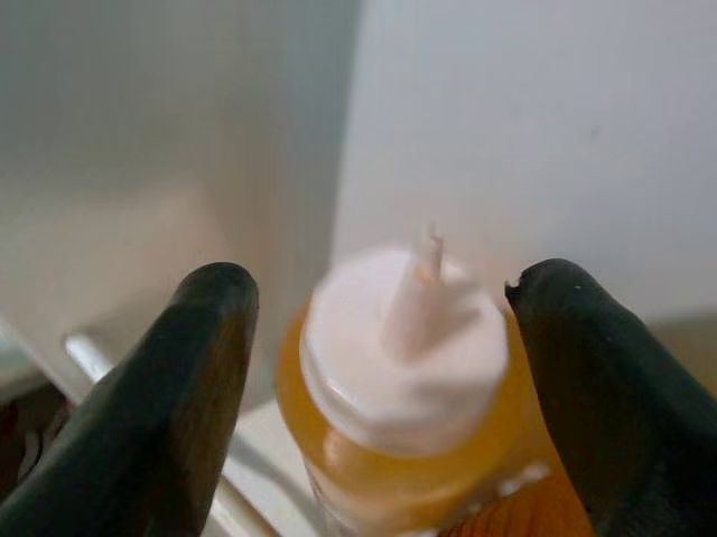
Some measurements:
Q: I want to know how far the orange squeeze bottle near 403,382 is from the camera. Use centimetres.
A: 7.9 centimetres.
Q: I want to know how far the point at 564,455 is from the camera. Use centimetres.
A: 7.6 centimetres.
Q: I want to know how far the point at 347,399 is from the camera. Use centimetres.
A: 7.9 centimetres.
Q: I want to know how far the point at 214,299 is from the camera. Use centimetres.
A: 7.8 centimetres.
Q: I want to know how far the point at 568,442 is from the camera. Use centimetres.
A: 7.4 centimetres.
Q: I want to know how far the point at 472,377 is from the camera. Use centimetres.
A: 8.0 centimetres.
